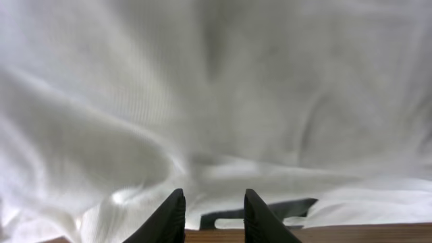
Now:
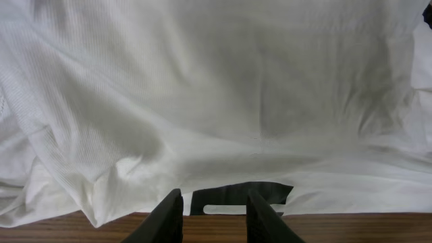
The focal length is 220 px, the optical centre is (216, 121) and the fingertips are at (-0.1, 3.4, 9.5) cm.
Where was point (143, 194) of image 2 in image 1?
[145, 216]
